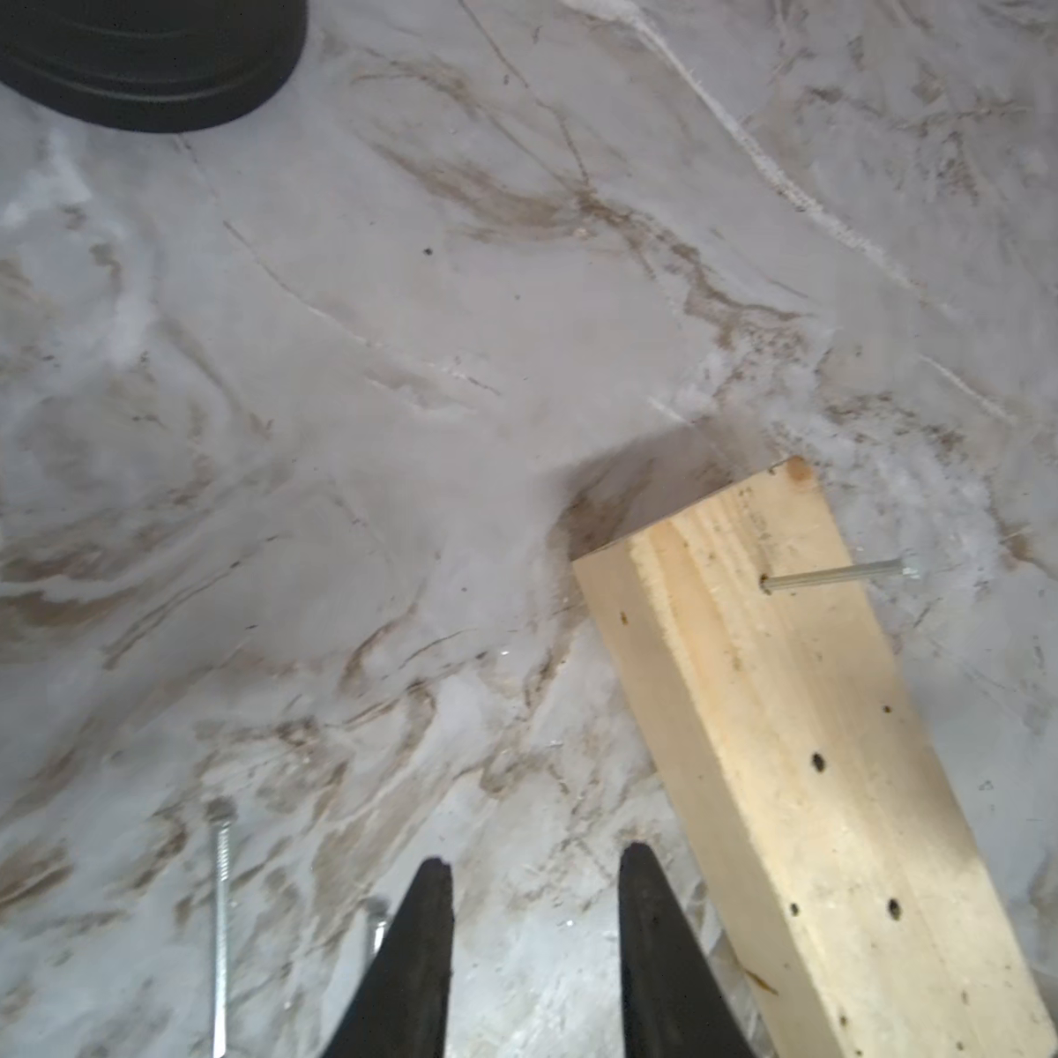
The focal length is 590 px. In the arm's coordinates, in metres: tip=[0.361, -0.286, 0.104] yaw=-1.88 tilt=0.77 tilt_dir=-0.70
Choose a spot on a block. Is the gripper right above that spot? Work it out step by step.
Block: at (805, 759)
Where the gripper would land: (410, 803)
Error right in the picture ~ 0.110 m
Error up in the picture ~ 0.011 m
Picture right, in the arm's axes = (cos(yaw), sin(yaw)) = (cos(-1.88), sin(-1.88)) = (-0.304, -0.953)
Picture up, in the arm's axes = (-sin(yaw), cos(yaw)) = (0.953, -0.304)
Move = error right * picture right + error up * picture up = 0.110 * (-0.304, -0.953) + 0.011 * (0.953, -0.304) = (-0.023, -0.108) m
Goal = tip + move = (0.361, -0.286) + (-0.023, -0.108) = (0.338, -0.394) m
Length of the move = sqrt((-0.023)**2 + (-0.108)**2) = 0.110 m
Lined up (within 0.02 m)? 0.110 >= 0.02, so no
